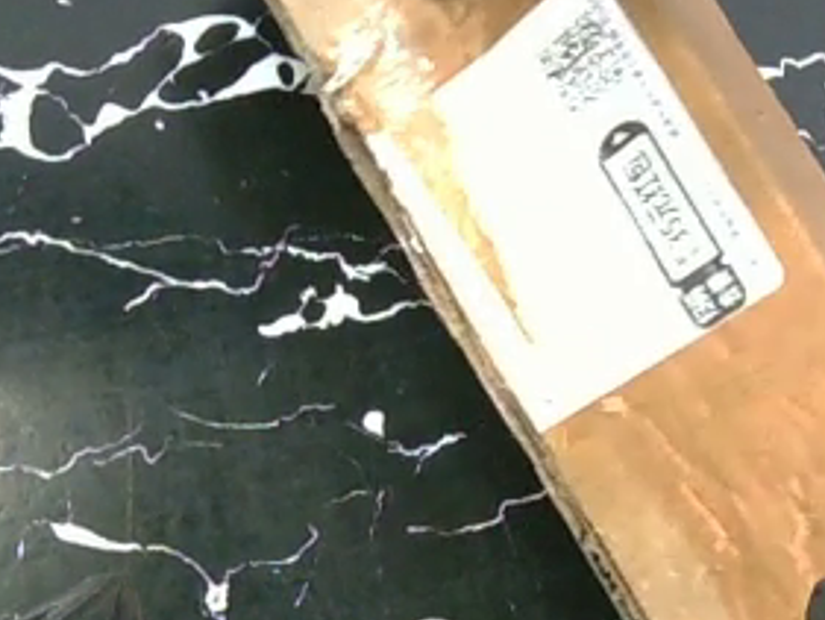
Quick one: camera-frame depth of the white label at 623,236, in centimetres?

23.8 centimetres.

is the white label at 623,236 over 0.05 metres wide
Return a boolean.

True

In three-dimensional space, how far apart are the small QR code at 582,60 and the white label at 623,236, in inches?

1.5 inches.

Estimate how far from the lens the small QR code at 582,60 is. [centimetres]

23.6 centimetres.

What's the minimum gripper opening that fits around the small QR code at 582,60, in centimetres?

1.6 centimetres.

